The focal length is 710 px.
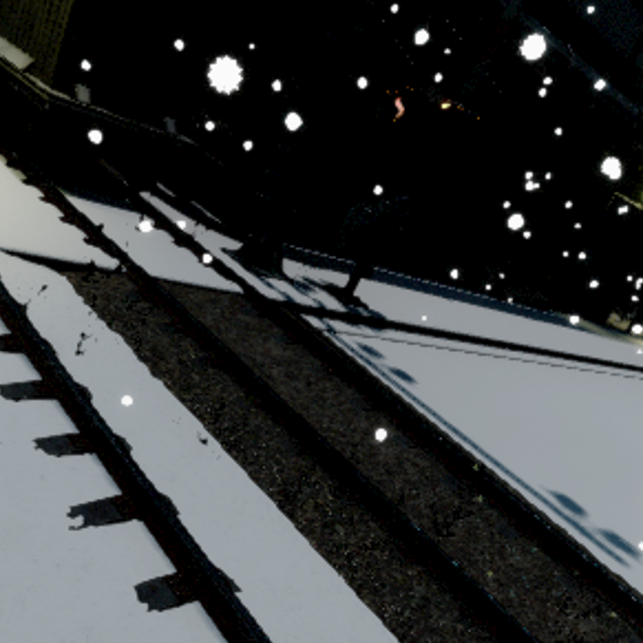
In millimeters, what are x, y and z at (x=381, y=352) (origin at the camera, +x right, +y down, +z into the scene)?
(1004, 610, 12415)

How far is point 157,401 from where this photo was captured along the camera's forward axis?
267 inches

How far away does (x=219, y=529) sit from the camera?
5123 millimetres

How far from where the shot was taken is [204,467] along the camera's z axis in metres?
5.95

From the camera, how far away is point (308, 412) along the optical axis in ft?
26.7

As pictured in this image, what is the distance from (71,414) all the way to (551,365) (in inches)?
583

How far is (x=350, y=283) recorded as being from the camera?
44.4 feet

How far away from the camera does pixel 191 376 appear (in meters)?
7.65

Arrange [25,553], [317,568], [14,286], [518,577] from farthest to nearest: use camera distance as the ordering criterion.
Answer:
1. [14,286]
2. [518,577]
3. [317,568]
4. [25,553]

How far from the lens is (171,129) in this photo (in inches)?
500

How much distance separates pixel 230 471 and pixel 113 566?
1997 millimetres

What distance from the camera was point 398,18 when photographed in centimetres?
1566

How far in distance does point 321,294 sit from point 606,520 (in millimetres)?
6179

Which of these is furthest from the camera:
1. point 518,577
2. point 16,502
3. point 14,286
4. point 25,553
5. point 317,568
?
point 14,286

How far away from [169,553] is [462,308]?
590 inches

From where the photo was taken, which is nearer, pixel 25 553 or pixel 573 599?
pixel 25 553

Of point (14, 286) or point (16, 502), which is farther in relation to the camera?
point (14, 286)

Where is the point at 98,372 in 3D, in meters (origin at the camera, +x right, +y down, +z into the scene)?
(-2.15, 0.51, 6.61)

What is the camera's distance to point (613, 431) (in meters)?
14.5

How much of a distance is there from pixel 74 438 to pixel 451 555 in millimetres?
3627

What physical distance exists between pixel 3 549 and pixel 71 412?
174 cm

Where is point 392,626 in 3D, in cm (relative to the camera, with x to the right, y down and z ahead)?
(54, 237, 527)

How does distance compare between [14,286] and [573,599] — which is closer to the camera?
[573,599]
